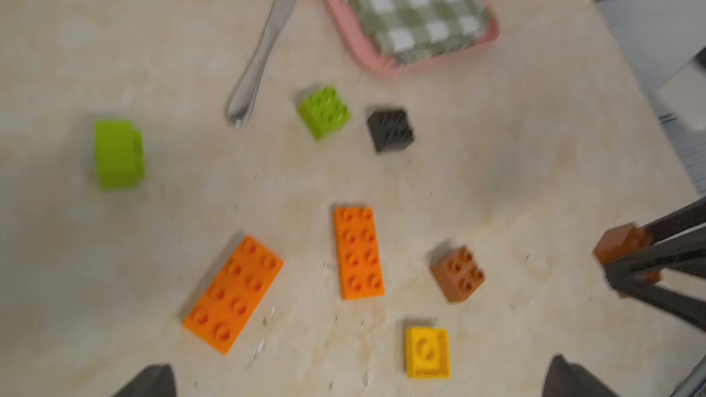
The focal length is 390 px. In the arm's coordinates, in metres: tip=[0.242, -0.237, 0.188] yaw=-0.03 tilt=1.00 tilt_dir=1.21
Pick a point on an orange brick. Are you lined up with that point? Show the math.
Orange brick: at (235, 292)
Where the gripper would land if lowered straight down: (221, 367)
Error right in the image ~ 0.002 m
Error up in the image ~ 0.039 m
Image right, in the arm's axes = (cos(yaw), sin(yaw)) = (cos(-0.03), sin(-0.03)) = (1.000, -0.030)
Image up, in the arm's axes = (-sin(yaw), cos(yaw)) = (0.030, 1.000)
Move = error right * image right + error up * image up = 0.002 * (1.000, -0.030) + 0.039 * (0.030, 1.000) = (0.003, 0.039) m
New position = tip + move = (0.242, -0.237) + (0.003, 0.039) = (0.245, -0.198) m
Distance to move = sqrt(0.003**2 + 0.039**2) = 0.039 m
Lined up (within 0.02 m)? 0.039 >= 0.02, so no
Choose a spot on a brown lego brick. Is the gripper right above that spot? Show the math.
Brown lego brick: at (457, 273)
Where the gripper would land if lowered straight down: (221, 367)
Error right in the image ~ 0.171 m
Error up in the image ~ 0.060 m
Image right, in the arm's axes = (cos(yaw), sin(yaw)) = (cos(-0.03), sin(-0.03)) = (1.000, -0.030)
Image up, in the arm's axes = (-sin(yaw), cos(yaw)) = (0.030, 1.000)
Move = error right * image right + error up * image up = 0.171 * (1.000, -0.030) + 0.060 * (0.030, 1.000) = (0.173, 0.055) m
New position = tip + move = (0.242, -0.237) + (0.173, 0.055) = (0.415, -0.182) m
Distance to move = sqrt(0.173**2 + 0.055**2) = 0.182 m
Lined up (within 0.02 m)? 0.182 >= 0.02, so no
